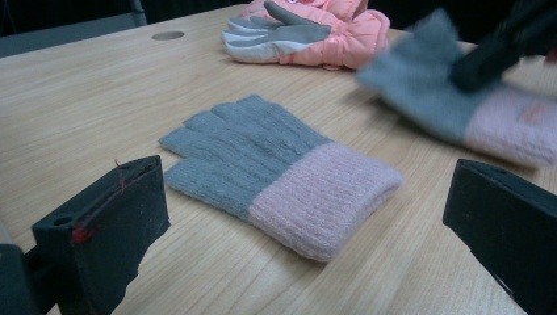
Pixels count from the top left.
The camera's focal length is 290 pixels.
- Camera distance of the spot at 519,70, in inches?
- 12.7 inches, roughly.
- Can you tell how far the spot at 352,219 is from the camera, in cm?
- The spot at 352,219 sits about 13.5 centimetres away.
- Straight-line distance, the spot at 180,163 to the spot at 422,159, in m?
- 0.167 metres or so.
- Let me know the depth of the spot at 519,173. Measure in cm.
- Its depth is about 18.8 centimetres.
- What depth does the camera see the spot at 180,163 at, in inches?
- Close to 7.4 inches.
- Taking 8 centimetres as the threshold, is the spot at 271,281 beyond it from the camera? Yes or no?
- yes
